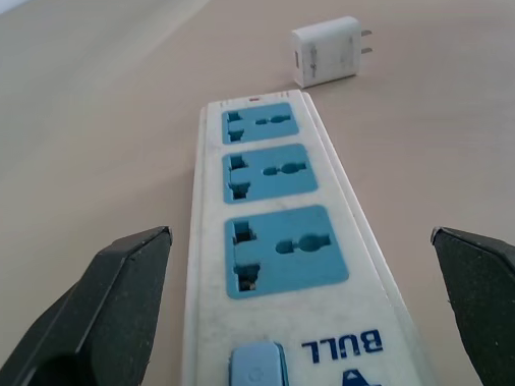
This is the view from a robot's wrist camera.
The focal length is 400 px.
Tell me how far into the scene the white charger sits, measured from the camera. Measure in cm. around 25.8 cm
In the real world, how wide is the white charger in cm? around 4.6 cm
